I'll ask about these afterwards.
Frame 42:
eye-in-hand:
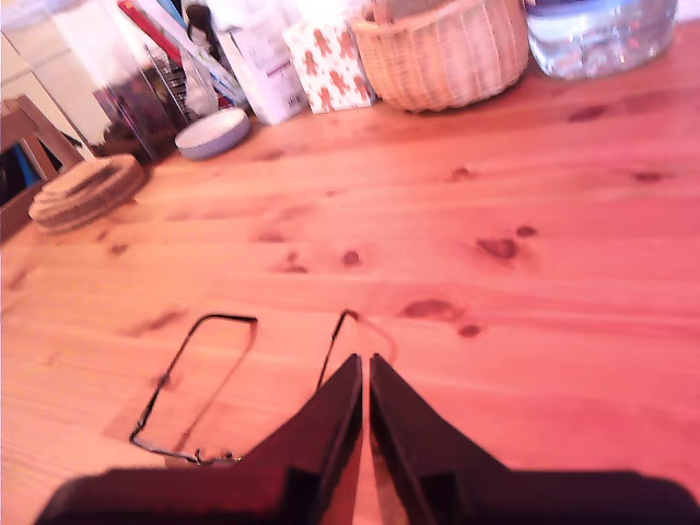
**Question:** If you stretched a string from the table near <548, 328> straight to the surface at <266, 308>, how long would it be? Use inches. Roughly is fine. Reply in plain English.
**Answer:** Measured point to point, the table near <548, 328> and the surface at <266, 308> are 9 inches apart.

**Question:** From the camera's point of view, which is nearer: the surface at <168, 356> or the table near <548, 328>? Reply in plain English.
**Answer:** Between the surface at <168, 356> and the table near <548, 328>, the one that comes first in depth is the table near <548, 328>.

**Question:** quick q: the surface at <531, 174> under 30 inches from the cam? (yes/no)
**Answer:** yes

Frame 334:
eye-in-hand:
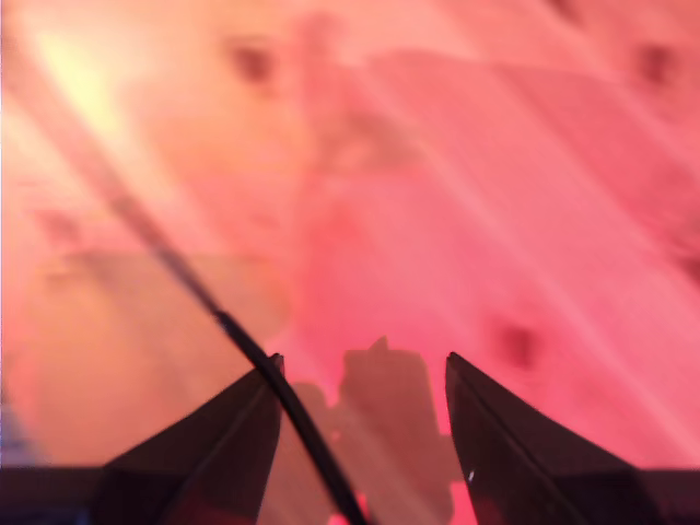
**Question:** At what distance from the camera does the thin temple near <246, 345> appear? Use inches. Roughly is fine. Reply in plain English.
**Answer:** Seen from the camera, the thin temple near <246, 345> lies at a depth of 7 inches.

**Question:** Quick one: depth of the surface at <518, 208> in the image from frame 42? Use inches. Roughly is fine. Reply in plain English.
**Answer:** Seen from the camera, the surface at <518, 208> in the image from frame 42 lies at a depth of 17 inches.

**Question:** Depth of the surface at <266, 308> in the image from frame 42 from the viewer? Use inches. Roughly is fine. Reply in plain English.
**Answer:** The surface at <266, 308> in the image from frame 42 lies at roughly 17 inches from the camera.

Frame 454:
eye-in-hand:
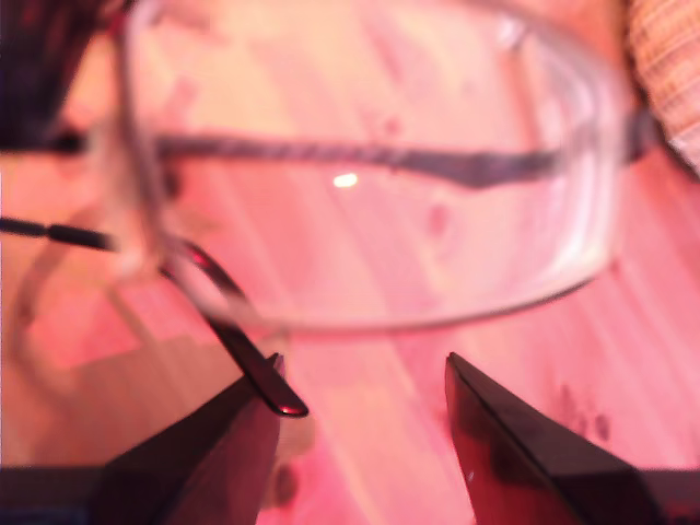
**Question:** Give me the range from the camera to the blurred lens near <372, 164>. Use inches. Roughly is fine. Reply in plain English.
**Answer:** In this image, the depth of the blurred lens near <372, 164> is roughly 10 inches.

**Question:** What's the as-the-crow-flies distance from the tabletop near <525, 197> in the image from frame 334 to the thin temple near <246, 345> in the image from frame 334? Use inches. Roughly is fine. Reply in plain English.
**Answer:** The distance separating the tabletop near <525, 197> in the image from frame 334 and the thin temple near <246, 345> in the image from frame 334 is roughly 5 inches.

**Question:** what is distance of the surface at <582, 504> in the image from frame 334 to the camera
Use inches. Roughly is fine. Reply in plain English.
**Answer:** Along the camera's viewing axis, the surface at <582, 504> in the image from frame 334 is 3 inches out.

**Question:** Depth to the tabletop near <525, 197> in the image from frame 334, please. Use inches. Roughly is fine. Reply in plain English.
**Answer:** The camera depth at the tabletop near <525, 197> in the image from frame 334 is 8 inches.

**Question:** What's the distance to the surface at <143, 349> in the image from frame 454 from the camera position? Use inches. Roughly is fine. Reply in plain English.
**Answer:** The distance between the lens and the surface at <143, 349> in the image from frame 454 is 7 inches.

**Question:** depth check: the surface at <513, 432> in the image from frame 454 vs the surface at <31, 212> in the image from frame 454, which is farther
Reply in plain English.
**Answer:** Of the surface at <513, 432> in the image from frame 454 and the surface at <31, 212> in the image from frame 454, the more remote from the camera is the surface at <31, 212> in the image from frame 454.

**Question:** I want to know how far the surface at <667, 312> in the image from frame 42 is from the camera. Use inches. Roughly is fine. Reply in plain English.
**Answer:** The camera depth at the surface at <667, 312> in the image from frame 42 is 12 inches.

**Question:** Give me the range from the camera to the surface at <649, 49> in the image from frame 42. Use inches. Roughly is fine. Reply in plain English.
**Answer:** The camera is separated from the surface at <649, 49> in the image from frame 42 by 21 inches.

